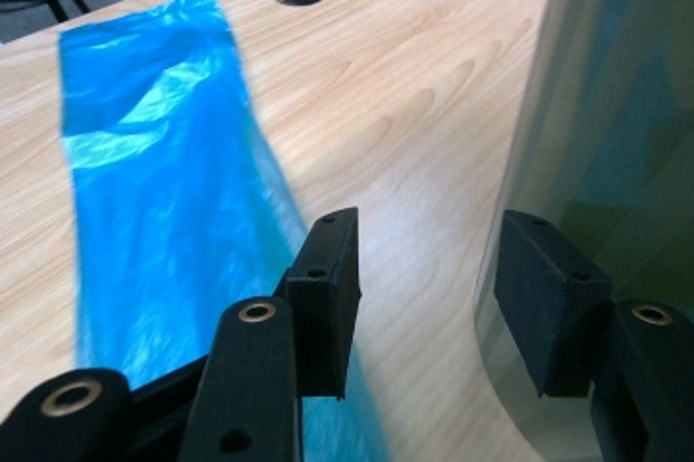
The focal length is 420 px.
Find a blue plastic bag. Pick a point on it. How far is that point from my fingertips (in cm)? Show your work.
Where the fingertips would meet: at (427, 259), depth ≈ 11.4 cm
Blue plastic bag: at (191, 233), depth ≈ 21.7 cm
Forward = object depth − fingertip depth = 21.7 − 11.4 = 10.3 cm
Right of the fingertips ≈ -11.4 cm
Down from the fingertips ≈ -0.6 cm
Straight-line distance = √(forward² + right² + down²) = √(10.3² + (-11.4)² + (-0.6)²) = 15.4 cm
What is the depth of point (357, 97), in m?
0.284
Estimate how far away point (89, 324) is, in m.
0.189
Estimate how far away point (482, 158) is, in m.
0.258
